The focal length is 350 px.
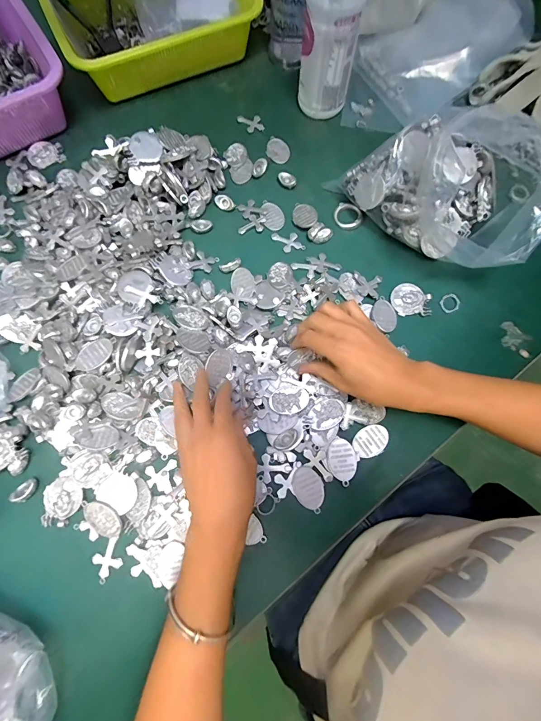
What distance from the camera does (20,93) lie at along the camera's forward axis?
43.3 cm

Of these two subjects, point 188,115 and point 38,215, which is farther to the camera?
point 188,115

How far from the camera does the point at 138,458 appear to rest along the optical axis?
14.18 inches

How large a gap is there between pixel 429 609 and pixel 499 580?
0.045 metres

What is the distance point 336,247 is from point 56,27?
441 millimetres

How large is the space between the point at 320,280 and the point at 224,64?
37.2 centimetres

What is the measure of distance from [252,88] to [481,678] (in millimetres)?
667

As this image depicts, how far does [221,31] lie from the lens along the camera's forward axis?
0.476 m

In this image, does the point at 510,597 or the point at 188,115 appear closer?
the point at 510,597

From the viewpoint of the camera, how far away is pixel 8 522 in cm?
35.1

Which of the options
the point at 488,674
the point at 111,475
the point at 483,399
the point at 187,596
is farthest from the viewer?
the point at 111,475

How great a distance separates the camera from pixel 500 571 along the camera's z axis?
21.5 centimetres

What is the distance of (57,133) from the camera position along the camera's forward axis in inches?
18.71

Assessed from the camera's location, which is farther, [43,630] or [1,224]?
[1,224]

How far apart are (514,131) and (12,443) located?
22.81 inches

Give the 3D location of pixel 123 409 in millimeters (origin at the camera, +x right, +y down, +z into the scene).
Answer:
(-156, 52, 372)

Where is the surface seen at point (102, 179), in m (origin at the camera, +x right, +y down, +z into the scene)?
(-0.205, -0.222, 0.429)

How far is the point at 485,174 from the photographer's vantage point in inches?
15.94

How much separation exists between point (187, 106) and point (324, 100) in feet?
0.635

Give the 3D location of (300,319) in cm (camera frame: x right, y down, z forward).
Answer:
(3.5, -4.8, 41.1)

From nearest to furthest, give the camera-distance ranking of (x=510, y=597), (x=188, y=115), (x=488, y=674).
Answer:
(x=488, y=674) < (x=510, y=597) < (x=188, y=115)

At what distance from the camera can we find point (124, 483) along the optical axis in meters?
0.352

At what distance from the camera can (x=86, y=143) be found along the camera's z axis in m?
0.477
